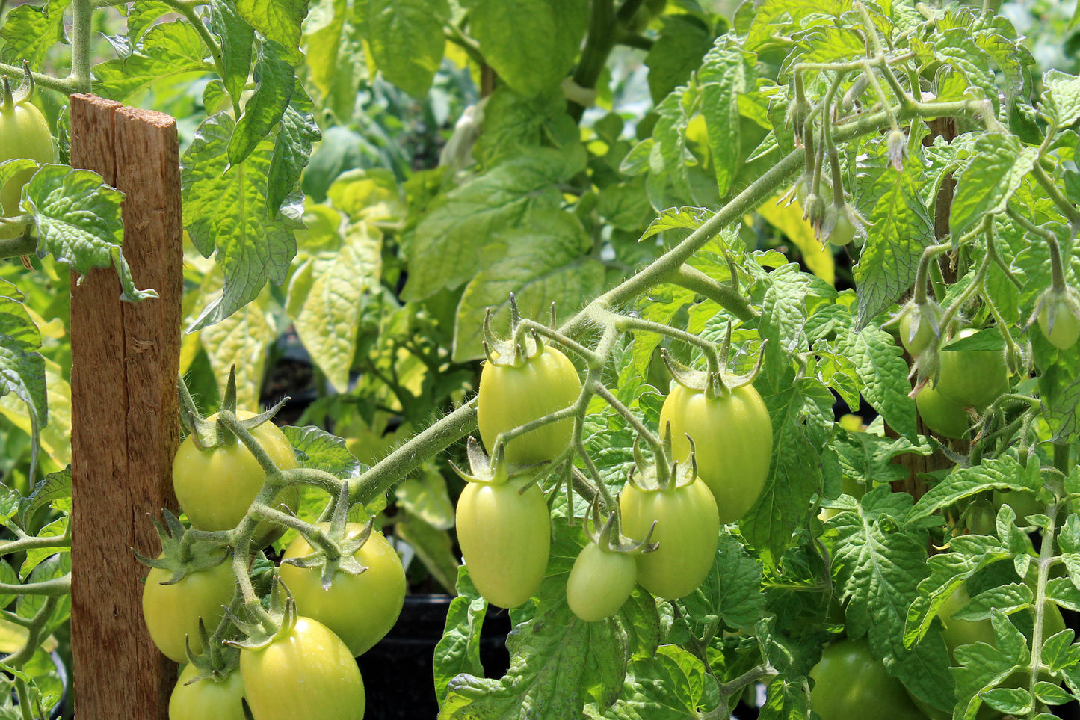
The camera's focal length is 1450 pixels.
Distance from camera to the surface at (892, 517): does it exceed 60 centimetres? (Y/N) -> Y
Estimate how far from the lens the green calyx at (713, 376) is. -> 63.4 centimetres
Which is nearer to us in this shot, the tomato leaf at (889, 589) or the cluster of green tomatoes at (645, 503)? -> the cluster of green tomatoes
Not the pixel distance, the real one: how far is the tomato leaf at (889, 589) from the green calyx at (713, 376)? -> 18.9 centimetres
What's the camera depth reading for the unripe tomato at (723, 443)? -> 63.2 centimetres
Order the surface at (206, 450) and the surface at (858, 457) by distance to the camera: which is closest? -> the surface at (206, 450)
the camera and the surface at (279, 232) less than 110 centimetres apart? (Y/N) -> Y
